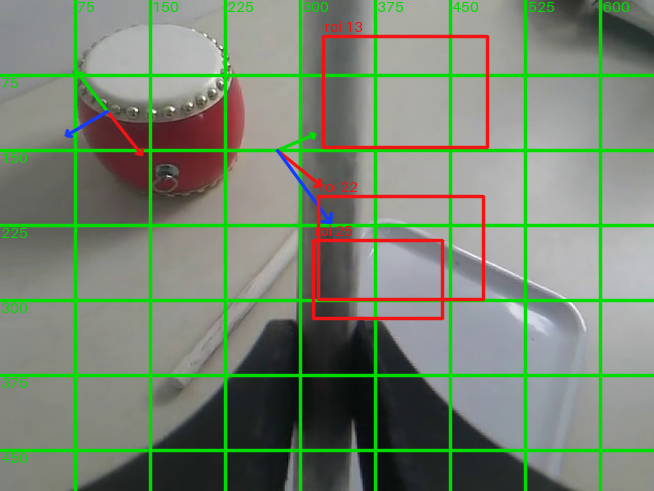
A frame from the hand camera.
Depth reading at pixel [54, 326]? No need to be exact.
I'd estimate 378 millimetres.
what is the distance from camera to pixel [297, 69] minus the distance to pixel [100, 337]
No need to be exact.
Looks like 219 millimetres.
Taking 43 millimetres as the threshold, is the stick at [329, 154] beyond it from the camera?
Yep.
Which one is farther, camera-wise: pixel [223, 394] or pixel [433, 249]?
Pixel [433, 249] is further.
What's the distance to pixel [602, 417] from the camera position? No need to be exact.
That's 364 millimetres.
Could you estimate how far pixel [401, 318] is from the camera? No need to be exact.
Around 402 millimetres.
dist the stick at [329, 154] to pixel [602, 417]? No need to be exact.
Straight line: 367 millimetres.
